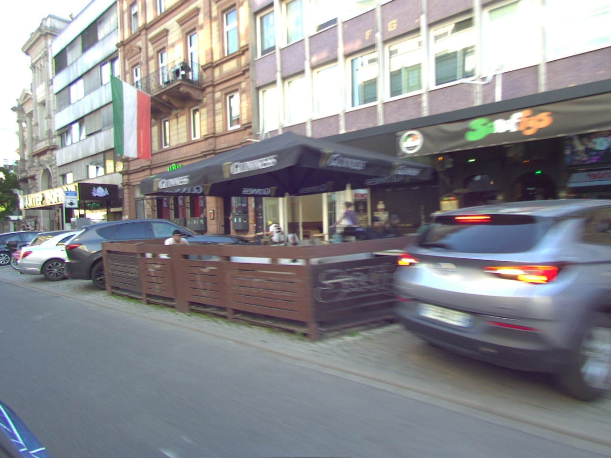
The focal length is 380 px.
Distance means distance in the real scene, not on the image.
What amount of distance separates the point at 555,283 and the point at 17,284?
1400cm

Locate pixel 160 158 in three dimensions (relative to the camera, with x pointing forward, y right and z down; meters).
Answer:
(20.95, -7.91, -3.76)

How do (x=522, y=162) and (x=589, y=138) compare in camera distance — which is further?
(x=522, y=162)

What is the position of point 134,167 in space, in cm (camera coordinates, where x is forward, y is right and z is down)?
(2311, -1034, -364)

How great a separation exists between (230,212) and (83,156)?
53.9 feet

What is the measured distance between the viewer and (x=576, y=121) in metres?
6.93

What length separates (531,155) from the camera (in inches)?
354

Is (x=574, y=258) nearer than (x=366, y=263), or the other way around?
(x=574, y=258)

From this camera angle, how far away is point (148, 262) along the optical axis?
23.6ft

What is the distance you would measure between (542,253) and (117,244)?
8.46m

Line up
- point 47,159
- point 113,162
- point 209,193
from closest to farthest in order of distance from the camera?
1. point 209,193
2. point 113,162
3. point 47,159

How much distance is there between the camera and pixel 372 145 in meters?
10.8

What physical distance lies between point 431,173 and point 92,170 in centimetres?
2701

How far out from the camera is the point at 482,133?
7981 millimetres

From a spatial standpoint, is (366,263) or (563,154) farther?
(563,154)

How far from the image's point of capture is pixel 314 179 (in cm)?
923

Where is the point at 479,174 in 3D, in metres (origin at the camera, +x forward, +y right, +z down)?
(10.33, 4.73, -1.46)

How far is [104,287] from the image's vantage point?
9225 mm

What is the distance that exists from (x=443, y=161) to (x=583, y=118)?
3953 millimetres

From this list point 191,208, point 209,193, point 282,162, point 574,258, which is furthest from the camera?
point 191,208

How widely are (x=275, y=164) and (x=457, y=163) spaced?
745cm

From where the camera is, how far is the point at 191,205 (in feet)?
63.9

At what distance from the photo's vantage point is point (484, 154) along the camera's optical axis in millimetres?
10121
